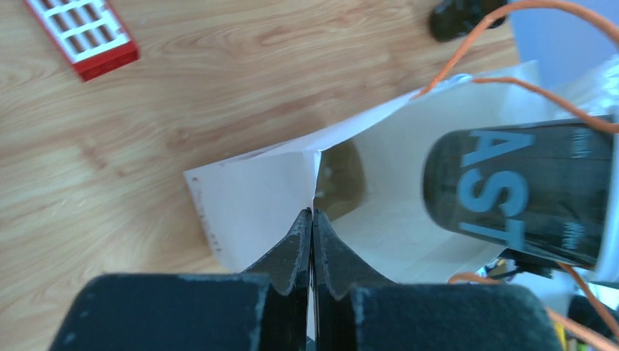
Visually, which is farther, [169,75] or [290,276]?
[169,75]

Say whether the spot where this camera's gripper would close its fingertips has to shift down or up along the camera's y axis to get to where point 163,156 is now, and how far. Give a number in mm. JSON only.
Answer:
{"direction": "up", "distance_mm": 43}

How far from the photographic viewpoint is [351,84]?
477 millimetres

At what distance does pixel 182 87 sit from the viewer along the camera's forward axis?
373 millimetres

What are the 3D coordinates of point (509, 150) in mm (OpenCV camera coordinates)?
(103, -15, 167)

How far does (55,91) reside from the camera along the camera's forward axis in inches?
12.58

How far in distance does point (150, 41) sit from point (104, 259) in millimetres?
248

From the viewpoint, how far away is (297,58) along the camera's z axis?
43.9cm

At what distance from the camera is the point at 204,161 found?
1.256 ft

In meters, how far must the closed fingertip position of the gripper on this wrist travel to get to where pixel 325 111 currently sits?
0.329

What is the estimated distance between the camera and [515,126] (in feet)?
0.555

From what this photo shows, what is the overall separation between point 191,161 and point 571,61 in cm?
75.1

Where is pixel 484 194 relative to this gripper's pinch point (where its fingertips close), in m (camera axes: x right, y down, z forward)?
(0.095, -0.008, 0.024)

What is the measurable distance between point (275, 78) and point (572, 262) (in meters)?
0.371

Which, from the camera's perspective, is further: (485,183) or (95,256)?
(95,256)

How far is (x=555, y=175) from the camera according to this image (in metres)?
0.149

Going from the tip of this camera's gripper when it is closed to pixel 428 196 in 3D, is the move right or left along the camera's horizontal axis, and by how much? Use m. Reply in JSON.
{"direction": "right", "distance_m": 0.075}

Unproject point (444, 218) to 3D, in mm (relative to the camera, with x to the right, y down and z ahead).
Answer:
(80, 25, 195)

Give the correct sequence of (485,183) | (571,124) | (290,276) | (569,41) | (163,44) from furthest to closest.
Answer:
(569,41)
(163,44)
(485,183)
(571,124)
(290,276)

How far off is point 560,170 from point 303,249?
13.3 centimetres

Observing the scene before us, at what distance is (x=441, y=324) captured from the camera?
0.031 meters

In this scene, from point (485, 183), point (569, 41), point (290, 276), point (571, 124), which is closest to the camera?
point (290, 276)

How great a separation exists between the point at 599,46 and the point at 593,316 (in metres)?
0.561

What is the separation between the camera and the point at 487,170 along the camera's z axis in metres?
0.173

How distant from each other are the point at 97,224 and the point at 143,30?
222 mm

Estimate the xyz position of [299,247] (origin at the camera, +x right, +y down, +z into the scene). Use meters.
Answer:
(-0.005, 0.021, 0.097)

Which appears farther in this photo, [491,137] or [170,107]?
[170,107]
